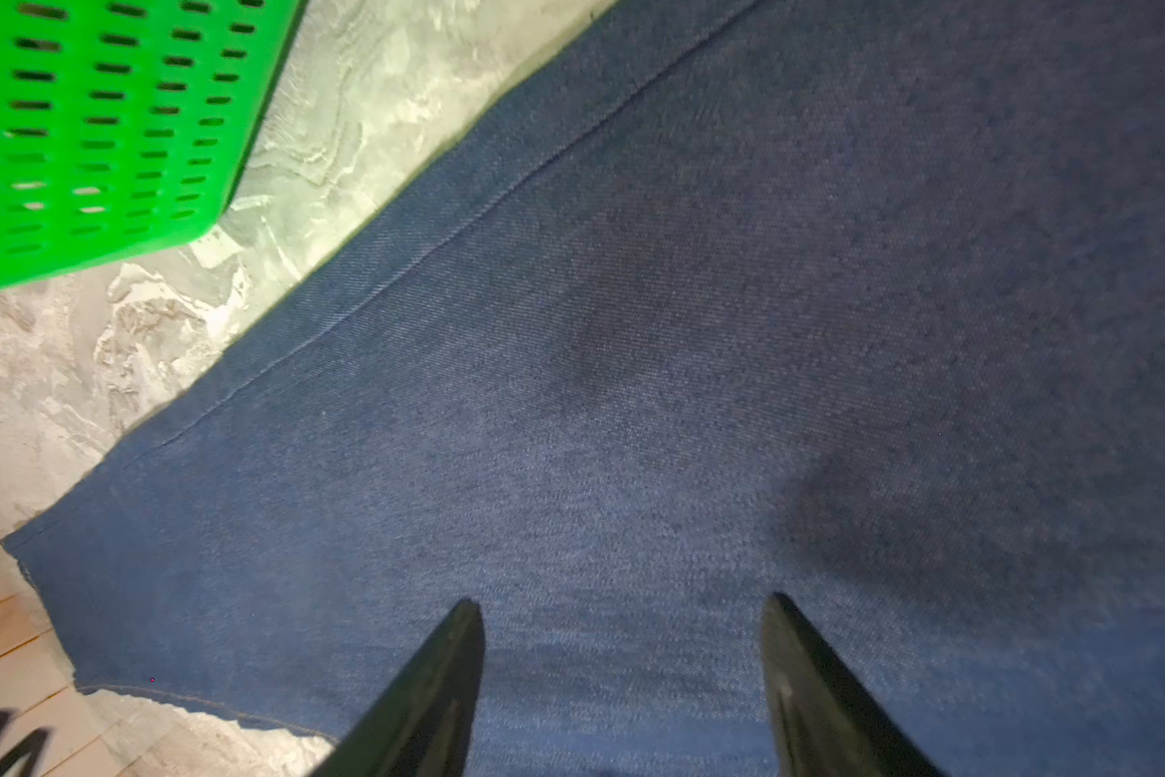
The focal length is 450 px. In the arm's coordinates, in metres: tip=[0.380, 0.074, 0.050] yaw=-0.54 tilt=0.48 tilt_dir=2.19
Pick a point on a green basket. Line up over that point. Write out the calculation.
Green basket: pixel (142, 52)
Going straight down, the gripper lands at: (666, 527)
Gap right in the image ~ -0.110 m
Gap up in the image ~ 0.109 m
Image right, in the arm's axes = (cos(yaw), sin(yaw)) = (cos(-0.54), sin(-0.54)) = (0.858, -0.514)
Image up, in the arm's axes = (-sin(yaw), cos(yaw)) = (0.514, 0.858)
Move = gap right * image right + gap up * image up = -0.110 * (0.858, -0.514) + 0.109 * (0.514, 0.858) = (-0.038, 0.150) m
Goal = tip + move = (0.380, 0.074) + (-0.038, 0.150) = (0.342, 0.224) m
Distance to move = sqrt((-0.038)**2 + 0.150**2) = 0.155 m
Lined up before moving (within 0.02 m)? 0.155 >= 0.02, so no
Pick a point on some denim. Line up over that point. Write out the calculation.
Denim: pixel (826, 308)
Going straight down, the gripper lands at: (666, 527)
Gap right in the image ~ 0.034 m
Gap up in the image ~ 0.059 m
Image right, in the arm's axes = (cos(yaw), sin(yaw)) = (cos(-0.54), sin(-0.54)) = (0.858, -0.514)
Image up, in the arm's axes = (-sin(yaw), cos(yaw)) = (0.514, 0.858)
Move = gap right * image right + gap up * image up = 0.034 * (0.858, -0.514) + 0.059 * (0.514, 0.858) = (0.059, 0.033) m
Goal = tip + move = (0.380, 0.074) + (0.059, 0.033) = (0.439, 0.107) m
Distance to move = sqrt(0.059**2 + 0.033**2) = 0.068 m
Lined up before moving (within 0.02 m)? 0.068 >= 0.02, so no
